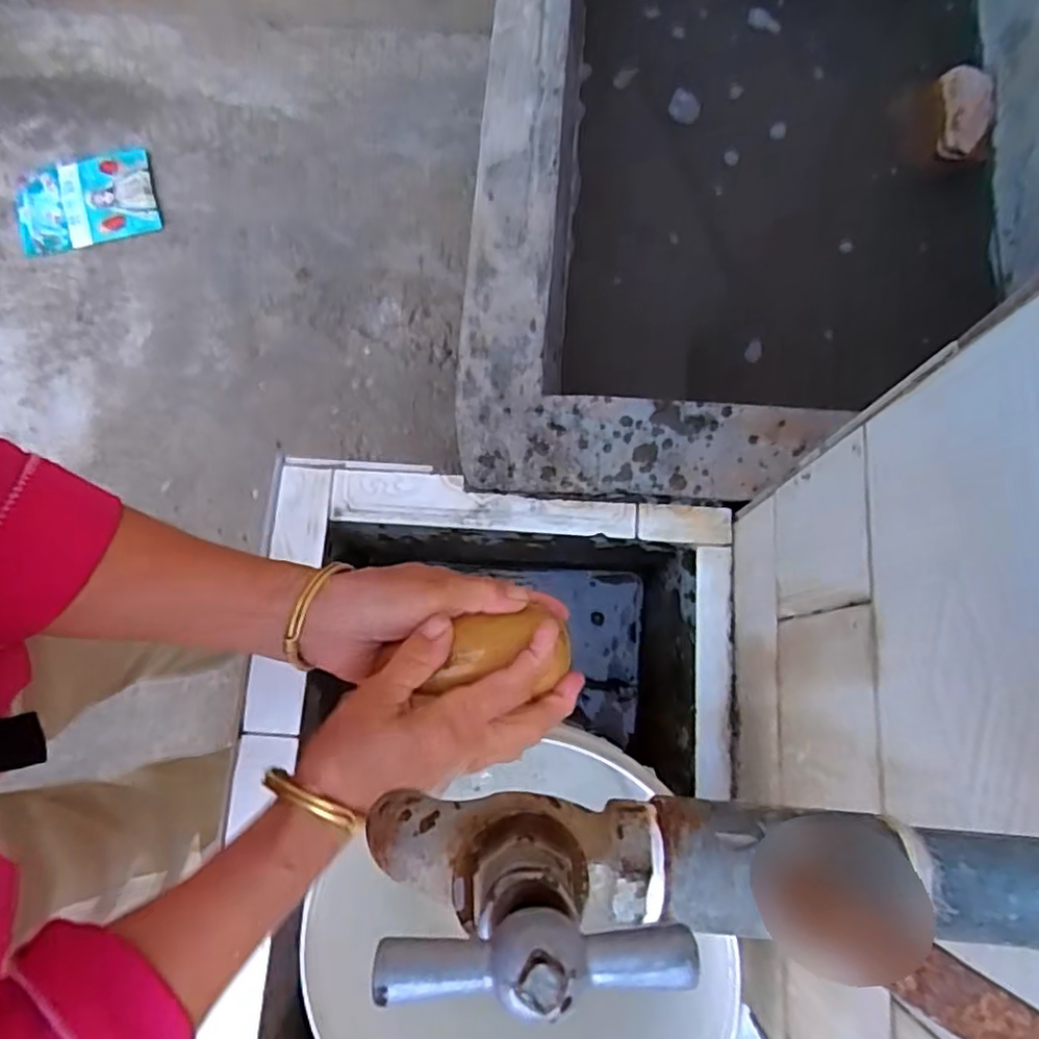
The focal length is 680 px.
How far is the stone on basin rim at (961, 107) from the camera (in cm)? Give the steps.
Opposite edges: (966, 65), (963, 160)
Actual size ~ 11.0 cm
Size in the image = sqrt((966 - 963)**2 + (160 - 65)**2) = 95 px
Depth = focal length * actual size / size in the image = 680 * 11.0 / 95 = 78.7 cm
